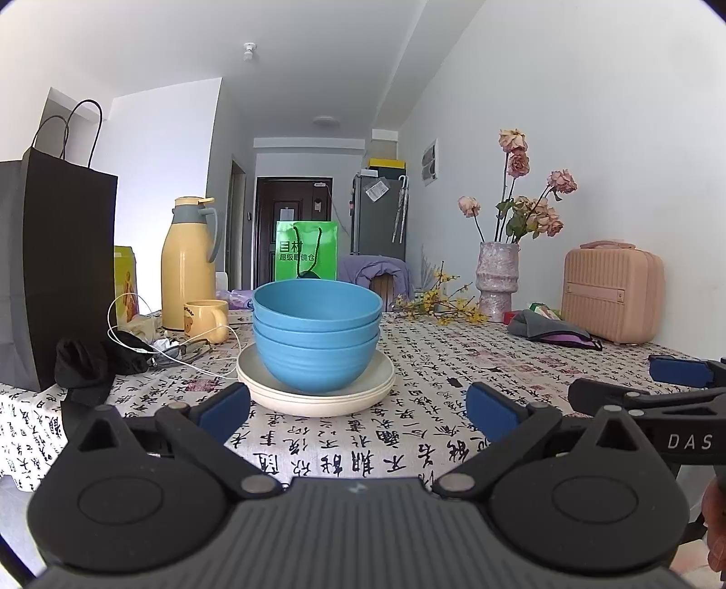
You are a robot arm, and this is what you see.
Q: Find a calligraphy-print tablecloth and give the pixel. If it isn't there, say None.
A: [431, 362]
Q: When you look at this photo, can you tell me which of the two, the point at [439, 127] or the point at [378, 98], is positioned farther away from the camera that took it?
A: the point at [378, 98]
